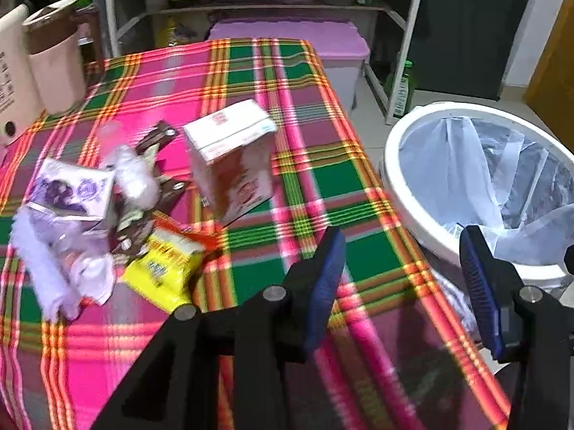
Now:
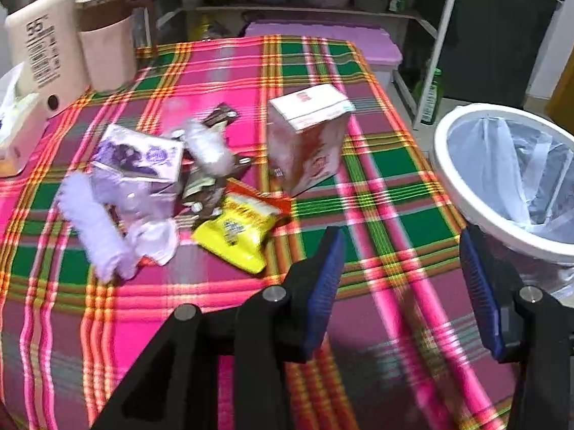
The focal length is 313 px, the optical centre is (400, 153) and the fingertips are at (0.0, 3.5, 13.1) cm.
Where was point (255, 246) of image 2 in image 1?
[180, 288]
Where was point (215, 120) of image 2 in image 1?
[151, 142]
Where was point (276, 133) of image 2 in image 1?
[195, 160]
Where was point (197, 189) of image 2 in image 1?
[127, 223]
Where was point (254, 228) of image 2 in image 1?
[176, 269]
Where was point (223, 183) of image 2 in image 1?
[151, 216]
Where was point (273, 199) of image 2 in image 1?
[197, 234]
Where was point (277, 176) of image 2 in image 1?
[205, 205]
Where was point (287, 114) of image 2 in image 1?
[198, 142]
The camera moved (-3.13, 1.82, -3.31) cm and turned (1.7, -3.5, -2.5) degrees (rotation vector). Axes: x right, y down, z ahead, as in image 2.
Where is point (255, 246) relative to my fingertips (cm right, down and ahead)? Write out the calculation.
In image 1: (180, 288)
Lens distortion: too large to triangulate
Estimated depth ≈ 16.8 cm
Right of the camera ≈ -8.7 cm
Down from the camera ≈ 5.6 cm
Offset = (right, down, depth) - fingertips = (-8.7, 5.6, 16.8) - (0.0, 3.5, 13.1) = (-8.7, 2.1, 3.7) cm
Would closing now pinch that exact spot? no
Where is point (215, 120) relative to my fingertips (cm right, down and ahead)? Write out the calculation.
In image 1: (151, 142)
Lens distortion: too large to triangulate
Estimated depth ≈ 25.6 cm
Right of the camera ≈ -17.3 cm
Down from the camera ≈ -3.0 cm
Offset = (right, down, depth) - fingertips = (-17.3, -3.0, 25.6) - (0.0, 3.5, 13.1) = (-17.3, -6.5, 12.5) cm
Would closing now pinch that exact spot? no
